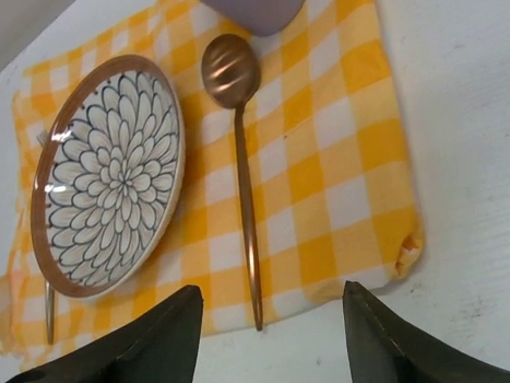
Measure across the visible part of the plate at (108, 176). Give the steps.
Real size ≈ 20.0 cm
Edge pixels: (79, 297), (139, 56)
Size in the image = sqrt((139 - 79)^2 + (297 - 56)^2) = 248 px
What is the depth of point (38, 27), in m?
0.571
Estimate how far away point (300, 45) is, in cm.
28.9
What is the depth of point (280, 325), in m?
0.273
